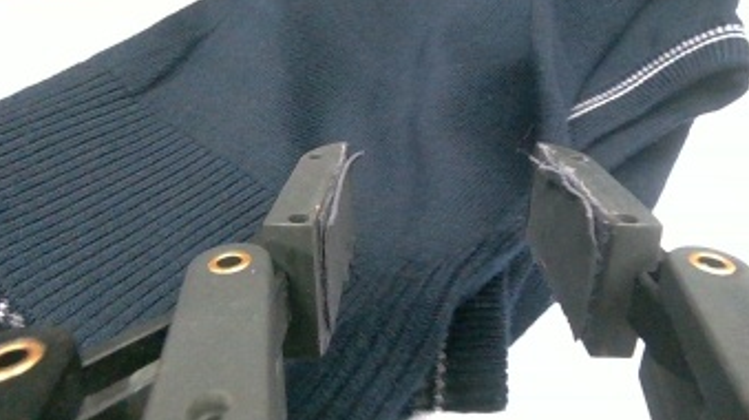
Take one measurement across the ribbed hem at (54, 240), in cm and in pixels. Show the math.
Physical span ≈ 9.2 cm
Edges: (4, 313), (147, 108)
Span in pixels = sqrt((147 - 4)^2 + (313 - 108)^2) = 250 px
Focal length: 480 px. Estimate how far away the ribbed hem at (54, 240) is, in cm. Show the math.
Distance from the camera = focal length * physical span / span in pixels = 480 * 9.2 / 250 = 17.7 cm
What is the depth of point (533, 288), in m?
0.16
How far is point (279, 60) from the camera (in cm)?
21.8
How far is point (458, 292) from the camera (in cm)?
14.5
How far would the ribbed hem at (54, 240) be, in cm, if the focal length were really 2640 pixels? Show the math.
Distance from the camera = focal length * physical span / span in pixels = 2640 * 9.2 / 250 = 97.2 cm
